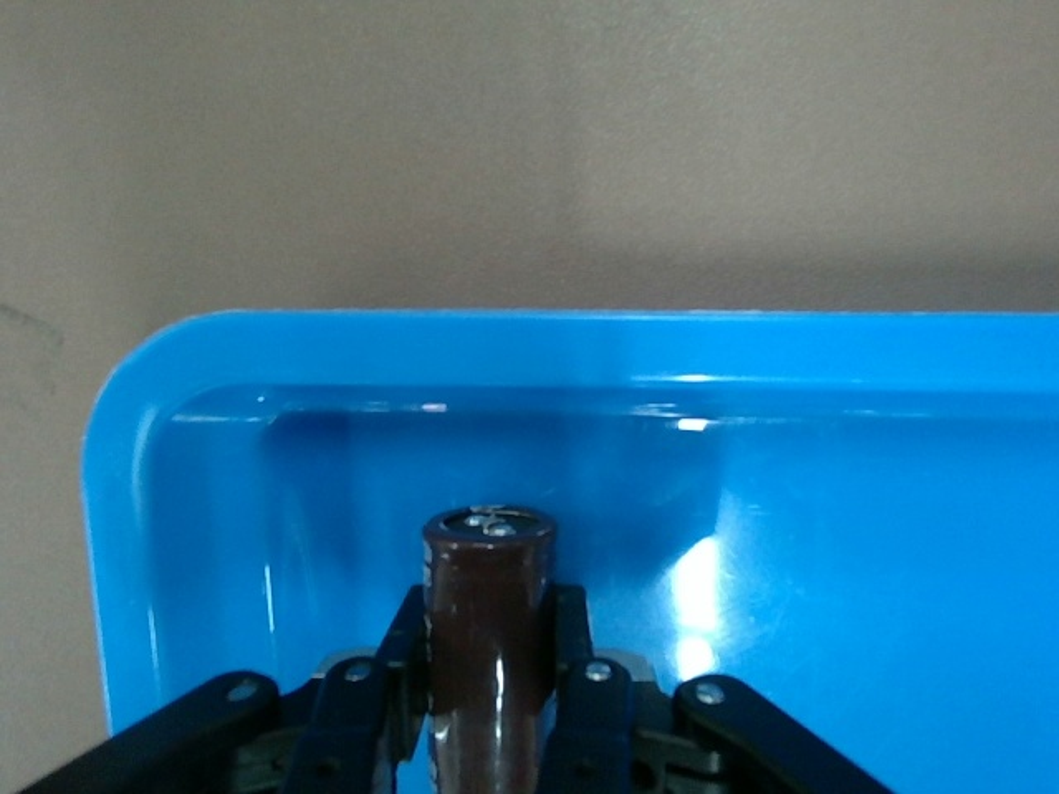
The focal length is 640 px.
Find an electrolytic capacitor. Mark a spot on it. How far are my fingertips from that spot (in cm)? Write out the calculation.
Where the fingertips would meet: at (494, 646), depth: about 16.4 cm
Electrolytic capacitor: at (488, 637), depth: about 13.0 cm
Forward = object depth - fingertip depth = 13.0 - 16.4 = -3.4 cm
Right of the fingertips: about 0.1 cm
Down from the fingertips: about -1.5 cm
Straight-line distance = sqrt(forward^2 + right^2 + down^2) = sqrt((-3.4)^2 + 0.1^2 + (-1.5)^2) = 3.7 cm
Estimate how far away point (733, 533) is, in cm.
15.4
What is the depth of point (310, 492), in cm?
15.8
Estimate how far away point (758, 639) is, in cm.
15.8
